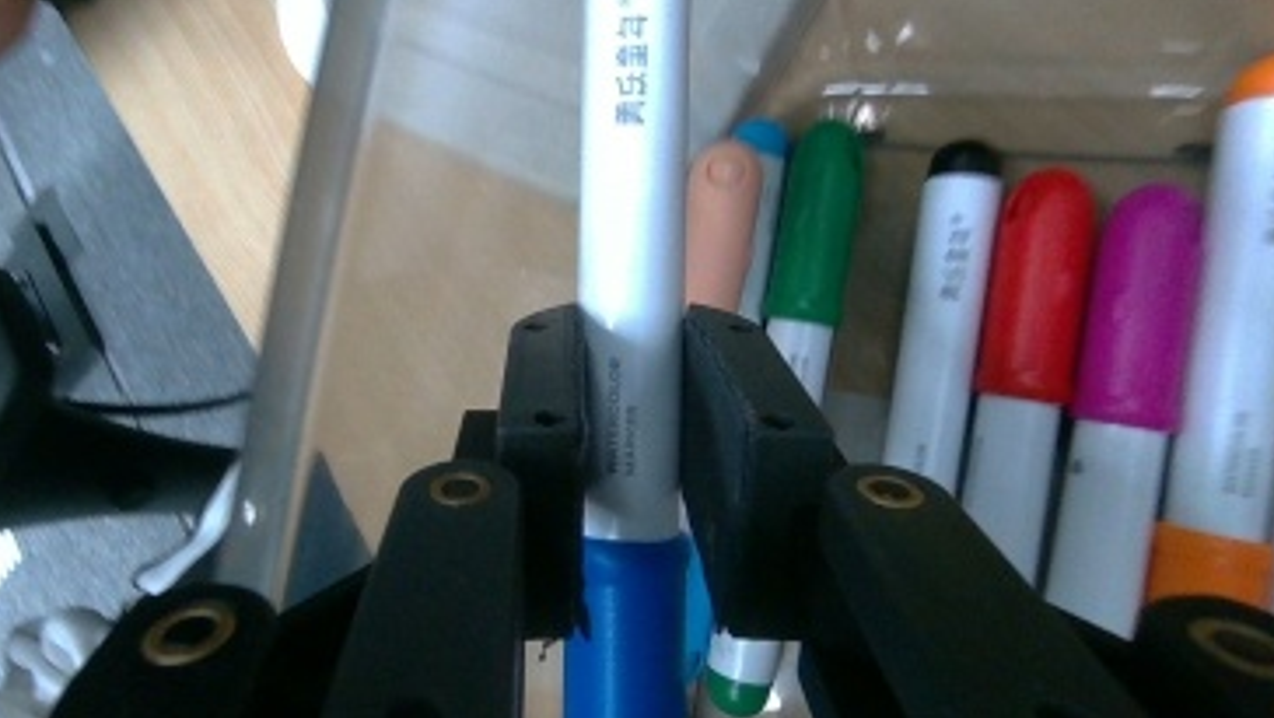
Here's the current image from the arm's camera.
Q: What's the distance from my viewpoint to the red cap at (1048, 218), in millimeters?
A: Looks like 151 mm.
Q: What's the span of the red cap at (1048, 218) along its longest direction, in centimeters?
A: I make the red cap at (1048, 218) about 5 cm.
